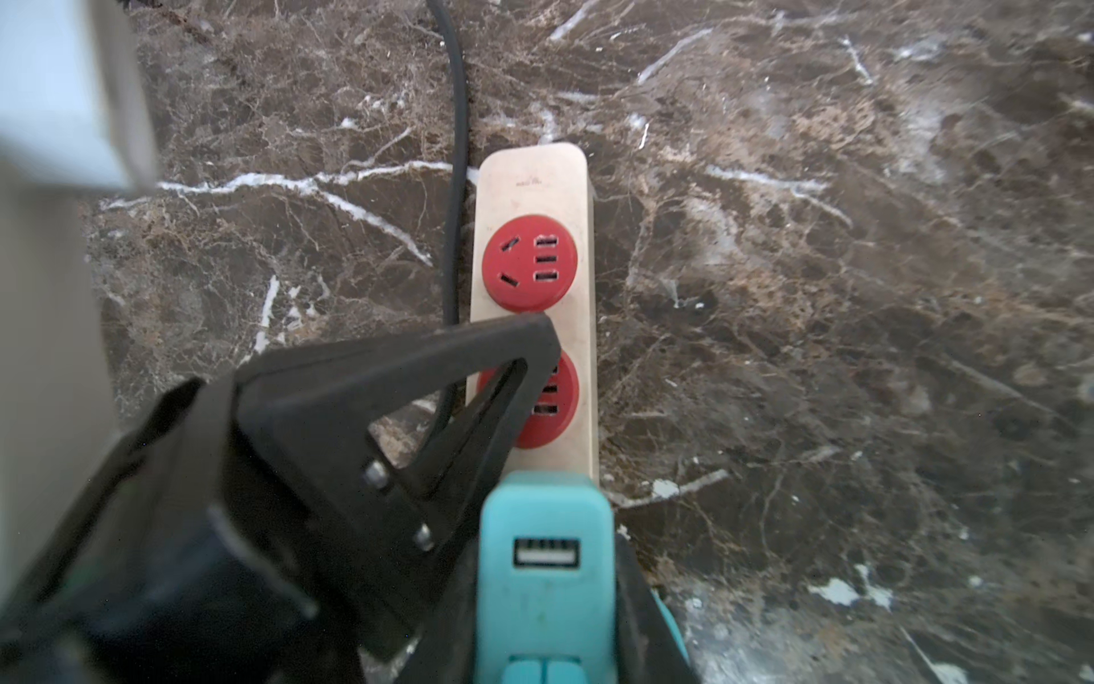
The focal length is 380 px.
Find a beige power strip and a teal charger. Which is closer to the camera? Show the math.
Beige power strip: at (533, 181), depth ≈ 15.2 cm
Teal charger: at (545, 637), depth ≈ 6.9 cm
Depths: 6.9 < 15.2
Answer: teal charger
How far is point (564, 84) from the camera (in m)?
0.193
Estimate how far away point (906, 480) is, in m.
0.134
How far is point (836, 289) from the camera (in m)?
0.150
